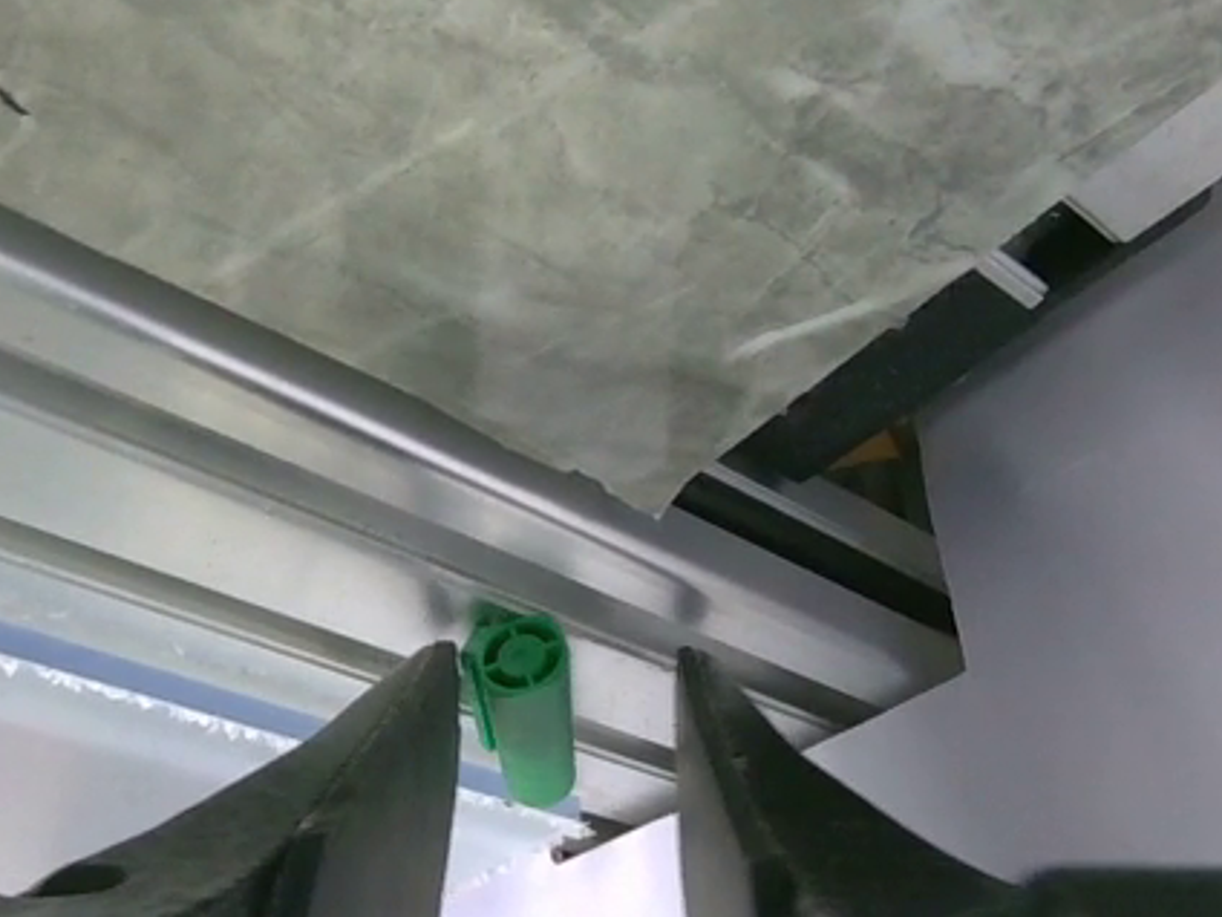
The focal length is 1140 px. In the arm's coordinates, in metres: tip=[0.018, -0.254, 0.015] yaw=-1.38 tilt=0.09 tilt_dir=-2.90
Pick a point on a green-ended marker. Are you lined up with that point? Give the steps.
Green-ended marker: pixel (514, 658)
Going straight down, the gripper lands at: (558, 665)
Gap right in the picture ≈ -0.006 m
Gap up in the picture ≈ 0.003 m
Picture right, in the arm's axes = (cos(yaw), sin(yaw)) = (cos(-1.38), sin(-1.38)) = (0.190, -0.982)
Picture up, in the arm's axes = (-sin(yaw), cos(yaw)) = (0.982, 0.190)
Move = gap right × picture right + gap up × picture up = -0.006 × (0.190, -0.982) + 0.003 × (0.982, 0.190) = (0.002, 0.006) m
New position = tip + move = (0.018, -0.254) + (0.002, 0.006) = (0.020, -0.248) m
Distance to move = √(0.002² + 0.006²) = 0.006 m
Lined up (within 0.02 m)? 0.006 < 0.02, so yes
